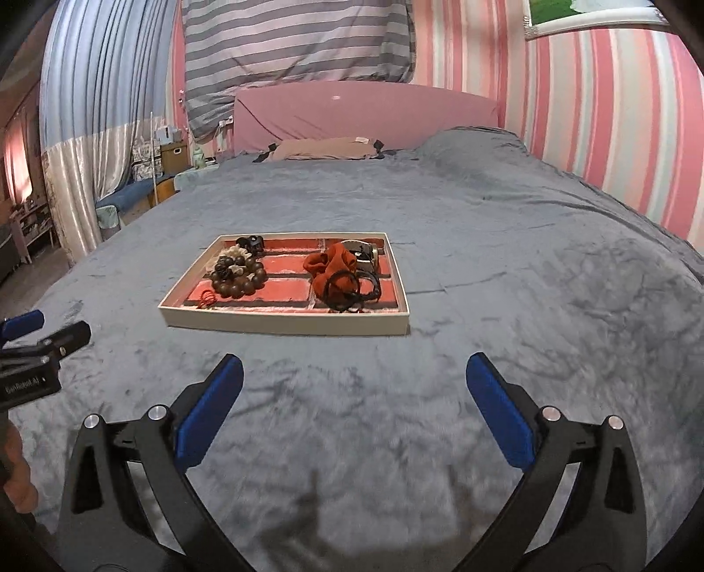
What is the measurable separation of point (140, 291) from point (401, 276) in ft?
1.527

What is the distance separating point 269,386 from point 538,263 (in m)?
0.496

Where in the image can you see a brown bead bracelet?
[237, 273]

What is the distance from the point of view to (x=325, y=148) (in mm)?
1585

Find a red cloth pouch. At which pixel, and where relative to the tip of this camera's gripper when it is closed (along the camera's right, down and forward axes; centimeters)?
[334,263], offset (-2.4, -5.7, 21.8)

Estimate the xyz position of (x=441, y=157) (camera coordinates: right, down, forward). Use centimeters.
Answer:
(47.8, -65.0, 128.9)

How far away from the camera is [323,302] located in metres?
0.374

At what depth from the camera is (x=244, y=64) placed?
1.402 meters

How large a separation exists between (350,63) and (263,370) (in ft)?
6.684

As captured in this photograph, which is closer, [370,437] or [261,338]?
[370,437]

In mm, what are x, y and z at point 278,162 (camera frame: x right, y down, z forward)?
(-411, -658, 1380)

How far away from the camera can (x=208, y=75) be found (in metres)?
1.417

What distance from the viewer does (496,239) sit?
0.548 meters

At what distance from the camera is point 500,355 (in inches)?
11.20

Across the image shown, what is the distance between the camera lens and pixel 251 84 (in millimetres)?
1547

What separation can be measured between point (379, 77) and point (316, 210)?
60.99 inches

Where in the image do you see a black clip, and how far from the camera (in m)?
[250, 244], 0.457 m

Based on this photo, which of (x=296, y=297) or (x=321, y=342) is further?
(x=296, y=297)

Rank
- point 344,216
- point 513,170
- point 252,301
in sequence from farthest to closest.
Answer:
point 513,170 → point 344,216 → point 252,301

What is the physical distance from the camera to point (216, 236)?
57.5 centimetres
